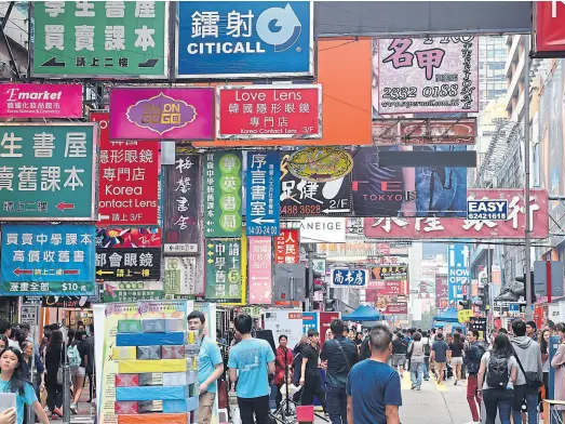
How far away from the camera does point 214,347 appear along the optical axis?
13.3m

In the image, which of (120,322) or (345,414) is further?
(345,414)

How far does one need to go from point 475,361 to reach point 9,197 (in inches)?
354

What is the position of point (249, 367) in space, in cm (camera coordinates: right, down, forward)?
(-39, 179, 1307)

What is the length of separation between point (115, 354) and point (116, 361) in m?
0.73

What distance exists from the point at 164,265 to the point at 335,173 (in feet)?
16.9

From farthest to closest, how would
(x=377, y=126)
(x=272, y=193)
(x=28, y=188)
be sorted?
(x=377, y=126)
(x=272, y=193)
(x=28, y=188)

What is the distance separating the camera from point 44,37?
647 inches

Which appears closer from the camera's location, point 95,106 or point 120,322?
point 120,322

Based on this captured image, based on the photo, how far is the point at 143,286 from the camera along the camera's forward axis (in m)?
27.5

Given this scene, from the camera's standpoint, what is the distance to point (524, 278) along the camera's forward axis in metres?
33.6

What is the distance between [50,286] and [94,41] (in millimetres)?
4924

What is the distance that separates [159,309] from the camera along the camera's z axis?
13.3 m

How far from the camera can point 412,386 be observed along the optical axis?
31759mm

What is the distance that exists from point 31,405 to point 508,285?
6479 centimetres

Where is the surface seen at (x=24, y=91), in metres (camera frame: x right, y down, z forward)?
(-3.79, -1.77, 16.57)

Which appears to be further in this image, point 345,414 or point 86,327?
point 86,327

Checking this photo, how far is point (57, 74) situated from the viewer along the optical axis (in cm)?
1642

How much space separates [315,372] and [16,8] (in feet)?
37.4

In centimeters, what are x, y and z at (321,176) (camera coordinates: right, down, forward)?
(94, -85, 2735)

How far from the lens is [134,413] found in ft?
40.5

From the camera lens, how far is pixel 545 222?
37.3m

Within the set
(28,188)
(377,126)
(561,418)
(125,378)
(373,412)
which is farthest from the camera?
(377,126)
